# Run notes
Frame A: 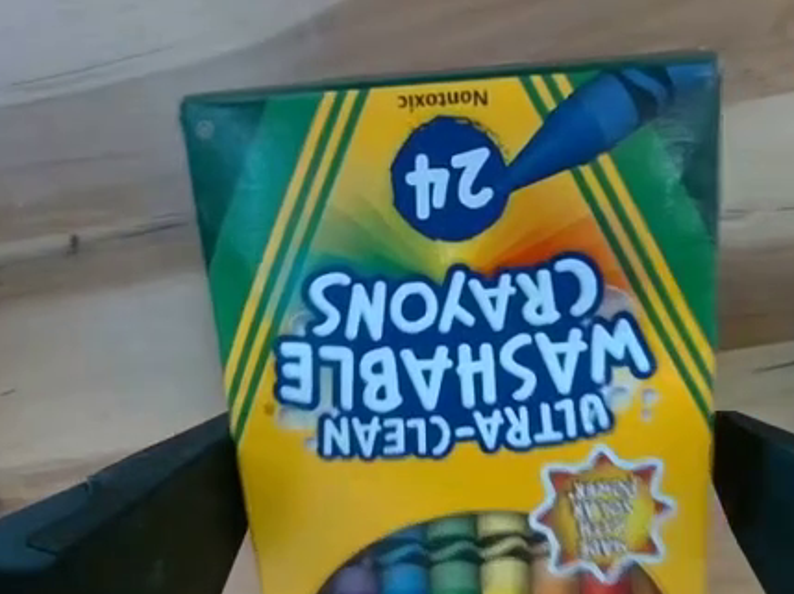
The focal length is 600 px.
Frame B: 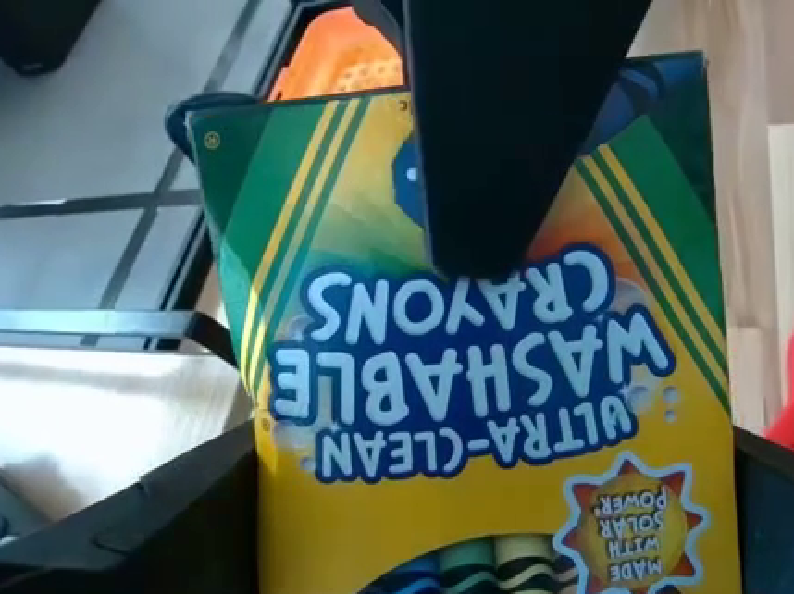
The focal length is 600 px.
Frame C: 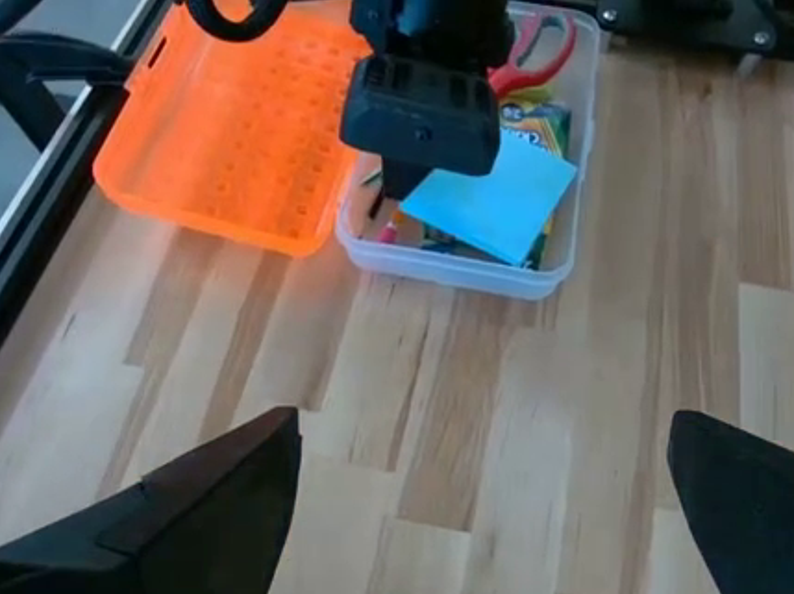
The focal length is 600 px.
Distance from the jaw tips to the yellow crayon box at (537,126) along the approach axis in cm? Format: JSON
{"value_cm": 30.5}
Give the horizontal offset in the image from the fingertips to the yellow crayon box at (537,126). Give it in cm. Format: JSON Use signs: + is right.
{"right_cm": 4.7}
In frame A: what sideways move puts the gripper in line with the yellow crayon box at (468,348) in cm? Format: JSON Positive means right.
{"right_cm": -0.7}
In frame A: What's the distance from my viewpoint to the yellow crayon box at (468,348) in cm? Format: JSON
{"value_cm": 8.7}
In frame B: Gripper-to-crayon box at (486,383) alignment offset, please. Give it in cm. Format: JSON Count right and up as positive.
{"right_cm": -0.5, "up_cm": 2.2}
